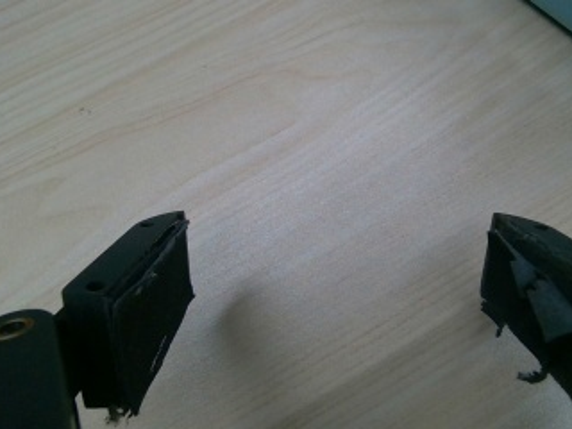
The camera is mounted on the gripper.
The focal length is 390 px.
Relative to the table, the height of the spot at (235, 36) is 0.0cm.
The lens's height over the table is 11.7cm.
